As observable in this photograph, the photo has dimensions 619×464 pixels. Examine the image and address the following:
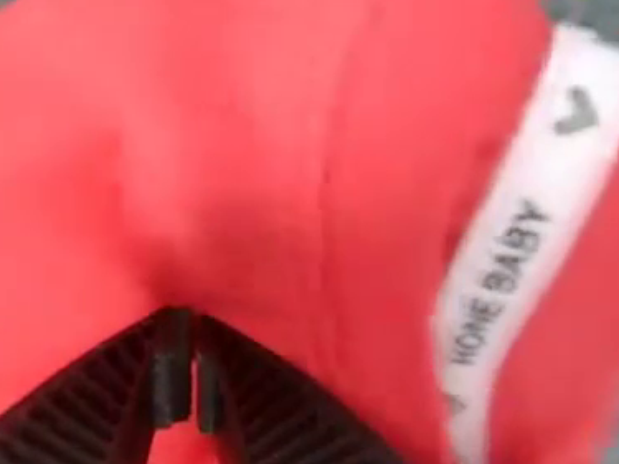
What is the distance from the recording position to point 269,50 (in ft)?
0.333

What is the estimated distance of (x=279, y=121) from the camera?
0.344 ft

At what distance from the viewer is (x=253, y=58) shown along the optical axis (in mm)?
102

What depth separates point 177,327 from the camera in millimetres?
119

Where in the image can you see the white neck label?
[517,261]

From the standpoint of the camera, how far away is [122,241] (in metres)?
0.115

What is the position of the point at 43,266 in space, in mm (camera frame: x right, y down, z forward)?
(-41, 5, 111)

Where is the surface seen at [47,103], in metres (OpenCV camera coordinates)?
(-0.036, -0.018, 0.099)

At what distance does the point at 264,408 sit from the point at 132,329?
0.026 m

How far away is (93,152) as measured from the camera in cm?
10.5

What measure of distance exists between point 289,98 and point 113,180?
2.9cm

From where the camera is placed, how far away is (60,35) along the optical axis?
0.101 metres

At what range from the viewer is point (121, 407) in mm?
103

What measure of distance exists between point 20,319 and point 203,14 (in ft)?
0.181

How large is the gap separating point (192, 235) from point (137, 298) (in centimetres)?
1.5
